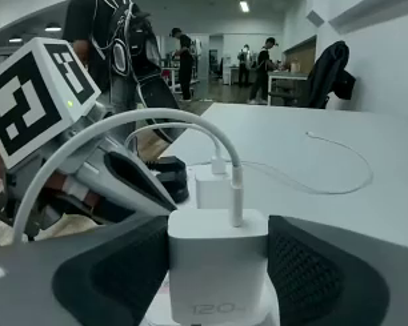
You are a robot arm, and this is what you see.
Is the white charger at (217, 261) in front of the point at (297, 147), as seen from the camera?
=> yes
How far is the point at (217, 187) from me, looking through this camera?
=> 19.4 cm
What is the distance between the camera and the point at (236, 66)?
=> 459.8 cm
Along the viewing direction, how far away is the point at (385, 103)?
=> 107.2 cm
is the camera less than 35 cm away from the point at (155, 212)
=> yes
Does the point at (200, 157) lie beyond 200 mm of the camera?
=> yes
